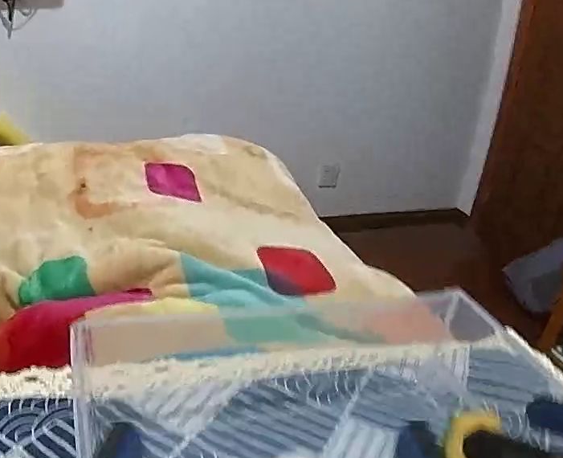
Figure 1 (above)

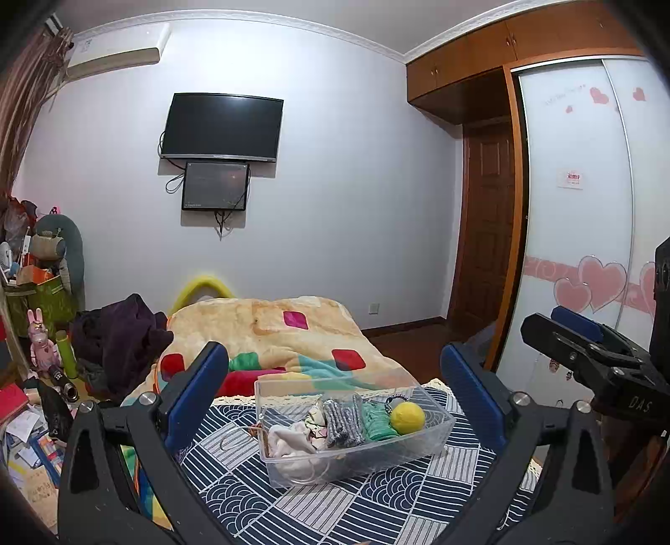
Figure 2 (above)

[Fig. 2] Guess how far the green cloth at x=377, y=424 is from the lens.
about 0.30 m
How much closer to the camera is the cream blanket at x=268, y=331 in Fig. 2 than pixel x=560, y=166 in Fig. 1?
1.06 m
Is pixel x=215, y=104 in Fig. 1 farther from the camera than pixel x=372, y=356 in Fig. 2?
yes
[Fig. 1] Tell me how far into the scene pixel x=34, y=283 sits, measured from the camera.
about 0.53 m
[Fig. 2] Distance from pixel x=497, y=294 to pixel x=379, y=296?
about 1.01 m
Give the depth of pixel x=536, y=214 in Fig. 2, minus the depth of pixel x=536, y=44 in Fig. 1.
-0.86 m
